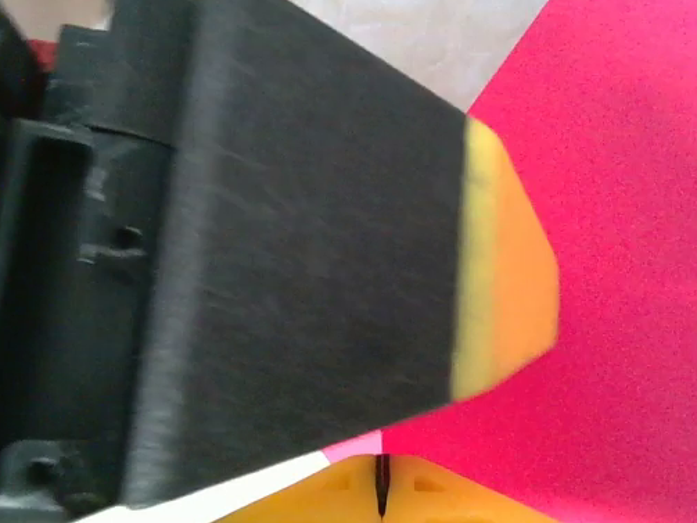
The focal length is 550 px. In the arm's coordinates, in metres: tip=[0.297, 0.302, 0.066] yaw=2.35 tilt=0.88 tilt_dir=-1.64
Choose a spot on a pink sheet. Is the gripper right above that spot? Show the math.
Pink sheet: pixel (656, 106)
Where the gripper would land: (521, 448)
Offset right in the image: about 0.038 m
Offset up in the image: about 0.079 m
Image right, in the arm's axes = (cos(yaw), sin(yaw)) = (cos(2.35), sin(2.35)) = (-0.703, 0.711)
Image up, in the arm's axes = (-sin(yaw), cos(yaw)) = (-0.711, -0.703)
Move = offset right * image right + offset up * image up = 0.038 * (-0.703, 0.711) + 0.079 * (-0.711, -0.703) = (-0.083, -0.029) m
Target = tip + move = (0.297, 0.302) + (-0.083, -0.029) = (0.214, 0.273) m
Distance to move = sqrt((-0.083)^2 + (-0.029)^2) = 0.088 m
Lined up (within 0.02 m)? 0.088 >= 0.02, so no
